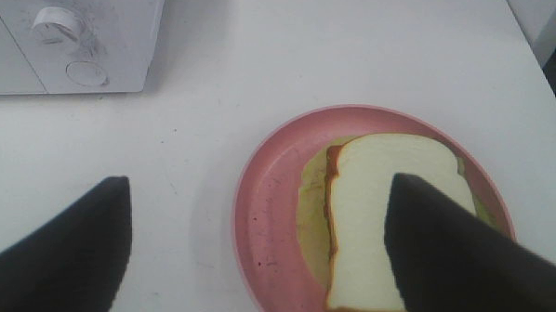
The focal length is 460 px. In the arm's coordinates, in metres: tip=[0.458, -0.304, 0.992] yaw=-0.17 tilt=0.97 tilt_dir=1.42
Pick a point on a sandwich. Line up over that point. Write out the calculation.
Sandwich: pixel (371, 218)
Going straight down, the gripper lands: below the picture
Error right in the picture ≈ 0.081 m
Error up in the picture ≈ 0.069 m
Picture right, in the arm's axes = (cos(yaw), sin(yaw)) = (cos(-0.17), sin(-0.17)) = (0.986, -0.169)
Picture up, in the arm's axes = (-sin(yaw), cos(yaw)) = (0.169, 0.986)
Move = error right · picture right + error up · picture up = 0.081 · (0.986, -0.169) + 0.069 · (0.169, 0.986) = (0.092, 0.054) m
Target = tip + move = (0.458, -0.304) + (0.092, 0.054) = (0.550, -0.250) m
Length of the move = √(0.092² + 0.054²) = 0.107 m
Lined up already (within 0.02 m)? 0.107 ≥ 0.02, so no
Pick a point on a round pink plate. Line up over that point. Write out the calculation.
Round pink plate: pixel (268, 226)
Going straight down, the gripper lands: below the picture
Error right in the picture ≈ 0.009 m
Error up in the picture ≈ 0.080 m
Picture right, in the arm's axes = (cos(yaw), sin(yaw)) = (cos(-0.17), sin(-0.17)) = (0.986, -0.169)
Picture up, in the arm's axes = (-sin(yaw), cos(yaw)) = (0.169, 0.986)
Move = error right · picture right + error up · picture up = 0.009 · (0.986, -0.169) + 0.080 · (0.169, 0.986) = (0.022, 0.077) m
Target = tip + move = (0.458, -0.304) + (0.022, 0.077) = (0.480, -0.227) m
Length of the move = √(0.022² + 0.077²) = 0.080 m
Lined up already (within 0.02 m)? 0.080 ≥ 0.02, so no
